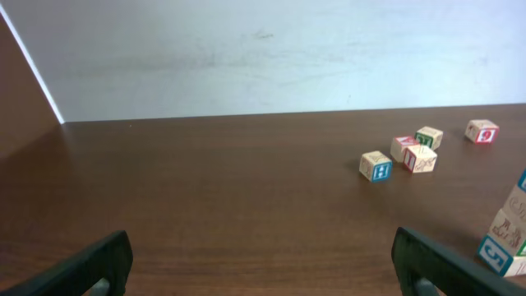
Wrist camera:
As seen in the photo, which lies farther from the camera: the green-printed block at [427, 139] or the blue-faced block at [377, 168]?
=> The green-printed block is further away.
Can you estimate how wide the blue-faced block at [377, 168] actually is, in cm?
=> That'd be about 4.3 cm.
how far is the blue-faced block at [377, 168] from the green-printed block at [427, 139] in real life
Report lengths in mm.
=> Roughly 128 mm.
